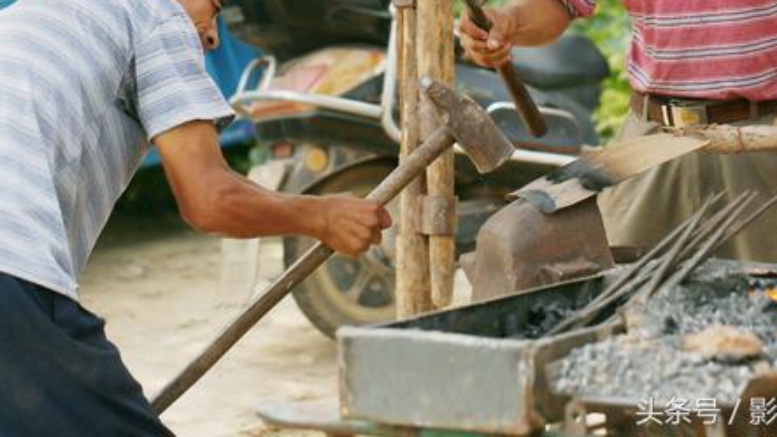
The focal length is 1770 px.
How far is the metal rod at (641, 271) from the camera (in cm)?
359.6
